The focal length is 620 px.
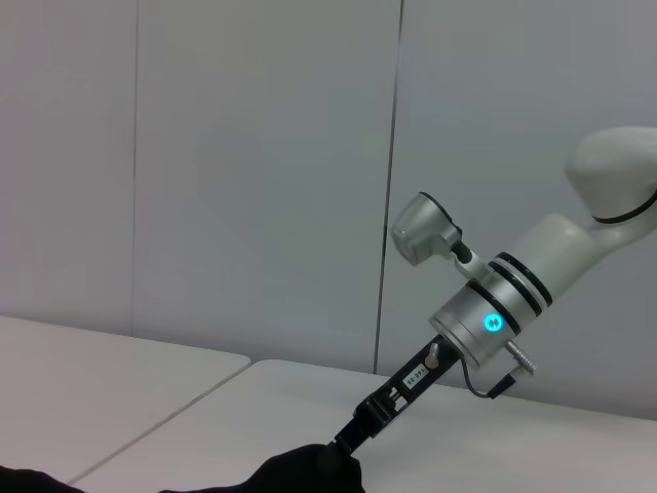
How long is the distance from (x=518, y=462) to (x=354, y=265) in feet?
1.087

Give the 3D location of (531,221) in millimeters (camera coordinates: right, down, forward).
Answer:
(257, -35, 770)

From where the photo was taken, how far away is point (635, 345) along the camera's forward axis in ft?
2.470

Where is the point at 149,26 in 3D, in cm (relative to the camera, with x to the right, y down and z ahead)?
(-23.5, -30.6, 86.2)

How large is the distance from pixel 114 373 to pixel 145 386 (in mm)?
64

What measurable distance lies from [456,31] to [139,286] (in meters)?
0.563

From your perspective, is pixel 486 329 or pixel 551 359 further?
pixel 551 359

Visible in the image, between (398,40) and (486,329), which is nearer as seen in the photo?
(486,329)

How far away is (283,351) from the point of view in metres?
0.883

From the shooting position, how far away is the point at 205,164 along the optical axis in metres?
0.873

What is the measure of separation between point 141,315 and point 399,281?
1.290 ft

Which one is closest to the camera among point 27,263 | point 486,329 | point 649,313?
point 486,329

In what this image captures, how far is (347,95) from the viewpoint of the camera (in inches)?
31.74

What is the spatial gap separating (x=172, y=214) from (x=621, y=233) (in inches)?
23.77

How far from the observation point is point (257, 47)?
828mm

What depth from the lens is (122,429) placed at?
61.6cm

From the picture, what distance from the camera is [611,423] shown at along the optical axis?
709 mm

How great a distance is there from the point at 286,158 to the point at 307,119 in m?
0.059

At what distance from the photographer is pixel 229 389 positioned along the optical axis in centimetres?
74.2

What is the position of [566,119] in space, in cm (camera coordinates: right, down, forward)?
(28.8, -15.3, 74.2)

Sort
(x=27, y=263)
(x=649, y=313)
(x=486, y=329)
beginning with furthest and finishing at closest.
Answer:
1. (x=27, y=263)
2. (x=649, y=313)
3. (x=486, y=329)

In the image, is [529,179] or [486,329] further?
[529,179]

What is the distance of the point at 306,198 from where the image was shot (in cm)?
84.2
